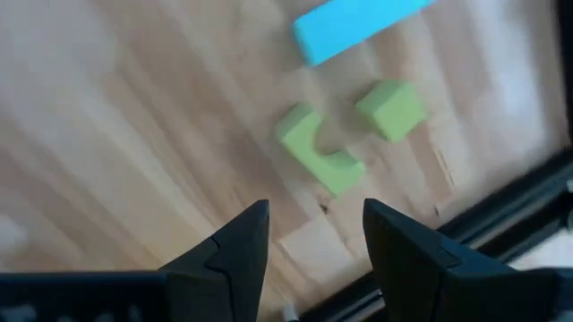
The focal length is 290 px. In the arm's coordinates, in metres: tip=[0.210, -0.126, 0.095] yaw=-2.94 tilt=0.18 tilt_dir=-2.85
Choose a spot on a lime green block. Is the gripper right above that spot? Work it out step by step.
Lime green block: at (337, 169)
Going straight down, the gripper lands at: (285, 148)
Error right in the image ~ 0.036 m
Error up in the image ~ -0.018 m
Image right, in the arm's axes = (cos(yaw), sin(yaw)) = (cos(-2.94), sin(-2.94)) = (-0.980, -0.200)
Image up, in the arm's axes = (-sin(yaw), cos(yaw)) = (0.200, -0.980)
Move = error right * image right + error up * image up = 0.036 * (-0.980, -0.200) + (-0.018) * (0.200, -0.980) = (-0.039, 0.010) m
Goal = tip + move = (0.210, -0.126) + (-0.039, 0.010) = (0.171, -0.116) m
Length of the move = sqrt((-0.039)**2 + 0.010**2) = 0.040 m
Lined up (within 0.02 m)? 0.040 >= 0.02, so no
